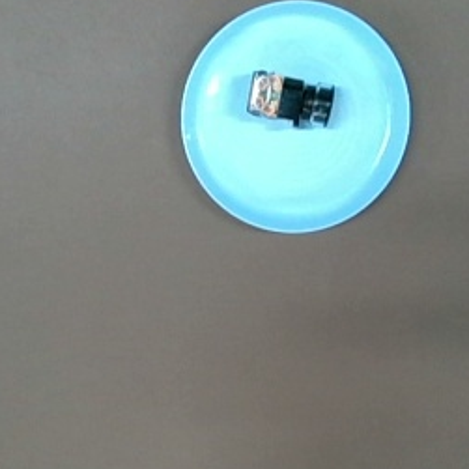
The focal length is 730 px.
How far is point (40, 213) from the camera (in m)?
0.635
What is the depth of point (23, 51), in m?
0.605
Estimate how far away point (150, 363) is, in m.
0.660
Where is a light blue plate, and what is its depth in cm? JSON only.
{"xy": [283, 176], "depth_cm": 61.2}
